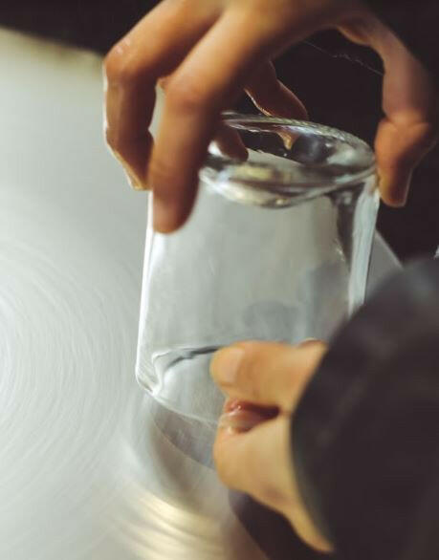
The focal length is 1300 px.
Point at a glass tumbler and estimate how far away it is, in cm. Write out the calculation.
Location: (256, 254)
Edge pixels: (153, 395), (345, 134)
Size in the image = sqrt((345 - 153)^2 + (395 - 134)^2) = 324 px
Physical size ≈ 10.5 cm
Depth = focal length * physical size / size in the image = 1300 * 10.5 / 324 = 42.1 cm
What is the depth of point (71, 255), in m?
0.47
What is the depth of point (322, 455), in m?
0.32
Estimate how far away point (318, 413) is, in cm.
31.9
